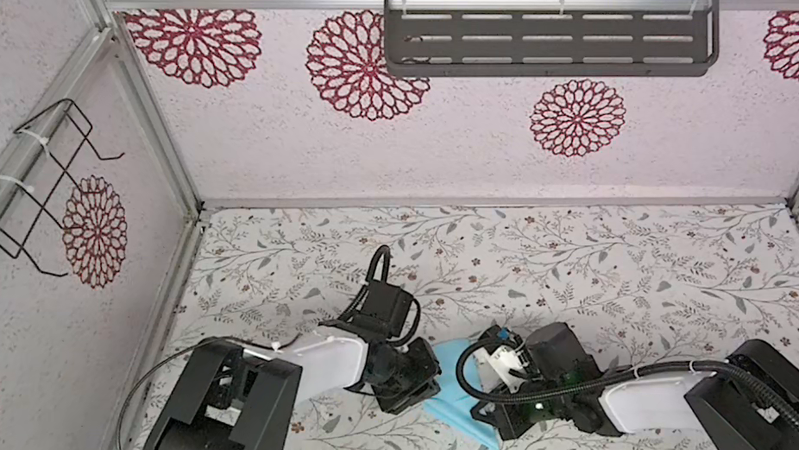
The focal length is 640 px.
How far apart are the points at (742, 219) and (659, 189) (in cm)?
16.5
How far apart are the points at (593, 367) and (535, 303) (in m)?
0.297
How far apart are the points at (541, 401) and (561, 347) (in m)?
0.095
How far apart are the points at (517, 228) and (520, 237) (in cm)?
2.3
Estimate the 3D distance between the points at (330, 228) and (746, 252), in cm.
76.8
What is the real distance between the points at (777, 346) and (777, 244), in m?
0.232
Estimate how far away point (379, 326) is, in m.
0.805
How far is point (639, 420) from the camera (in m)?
0.691
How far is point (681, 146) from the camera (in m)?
1.193
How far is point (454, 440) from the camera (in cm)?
93.5
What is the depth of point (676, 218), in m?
1.224
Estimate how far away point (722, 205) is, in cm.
124.3
